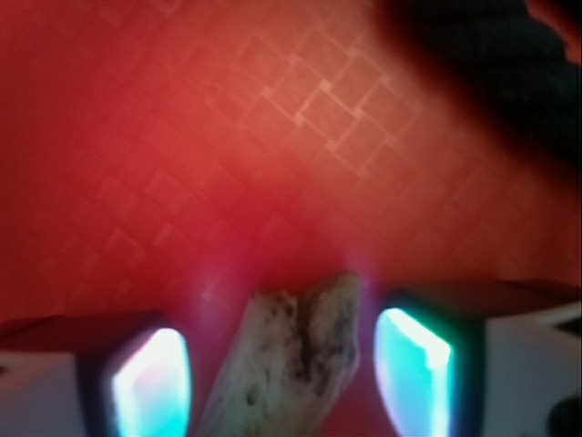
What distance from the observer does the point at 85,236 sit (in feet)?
0.223

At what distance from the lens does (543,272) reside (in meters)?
0.062

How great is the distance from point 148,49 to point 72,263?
52 mm

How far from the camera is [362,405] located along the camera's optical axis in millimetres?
68

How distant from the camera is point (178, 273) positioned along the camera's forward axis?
67mm

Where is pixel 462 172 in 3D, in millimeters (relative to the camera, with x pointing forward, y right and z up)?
(61, 39, 10)

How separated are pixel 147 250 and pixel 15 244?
0.036 metres

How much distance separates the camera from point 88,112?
0.064 meters

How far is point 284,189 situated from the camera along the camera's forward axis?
63 millimetres

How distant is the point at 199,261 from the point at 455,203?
56mm

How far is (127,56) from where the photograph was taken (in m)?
0.062

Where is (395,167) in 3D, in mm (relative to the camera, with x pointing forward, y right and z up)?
(62, 25, 12)

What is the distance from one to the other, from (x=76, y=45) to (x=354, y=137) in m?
0.065

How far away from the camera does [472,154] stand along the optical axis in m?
0.060

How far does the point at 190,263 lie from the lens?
67 mm

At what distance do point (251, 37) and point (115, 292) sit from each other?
6.4 cm

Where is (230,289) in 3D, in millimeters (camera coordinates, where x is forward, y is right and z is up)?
(67, -10, -15)

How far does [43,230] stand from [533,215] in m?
0.112
